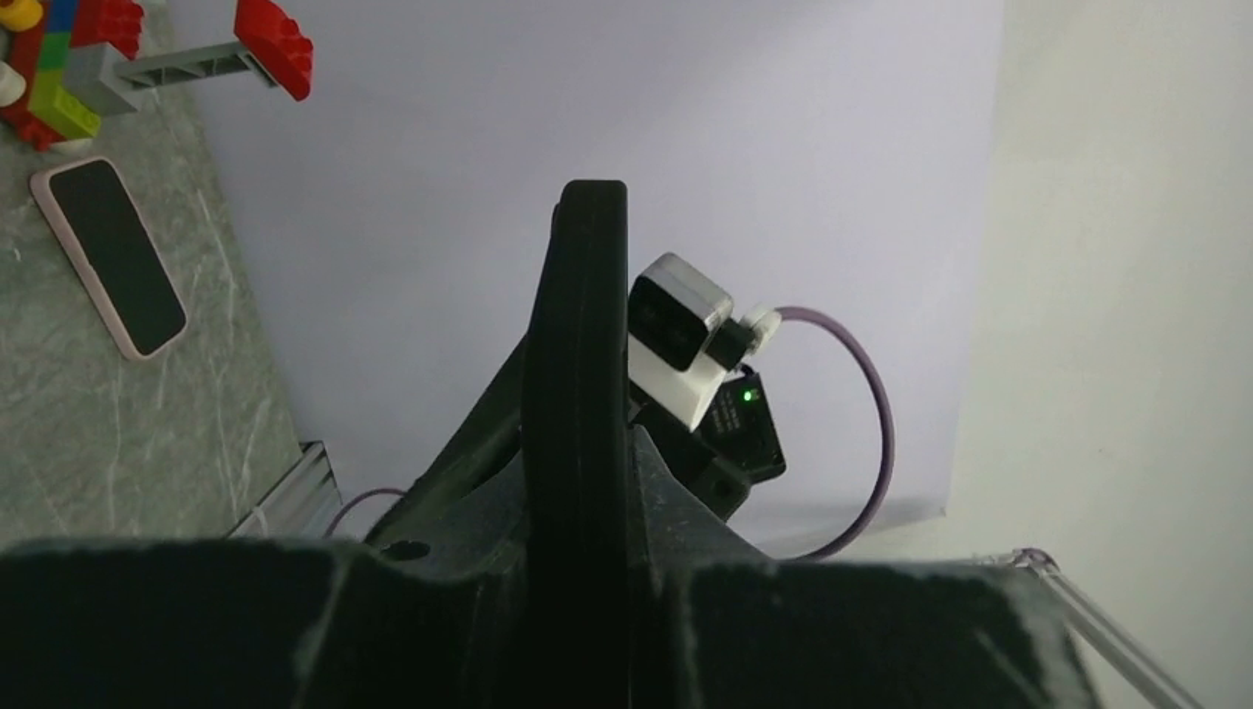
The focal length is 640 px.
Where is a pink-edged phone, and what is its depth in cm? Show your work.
Position in the image: (80, 191)
Edges: (65, 166), (167, 346)
Size in pixels = √((167 - 65)² + (346 - 166)²) = 207 px
True size ≈ 15.0 cm
Distance from the camera = focal length × true size / size in pixels = 640 × 15.0 / 207 = 46.4 cm
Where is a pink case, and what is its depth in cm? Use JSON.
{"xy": [40, 188], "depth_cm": 43.4}
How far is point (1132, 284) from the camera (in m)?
0.888
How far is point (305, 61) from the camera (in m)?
0.428
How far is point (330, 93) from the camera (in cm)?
66.3
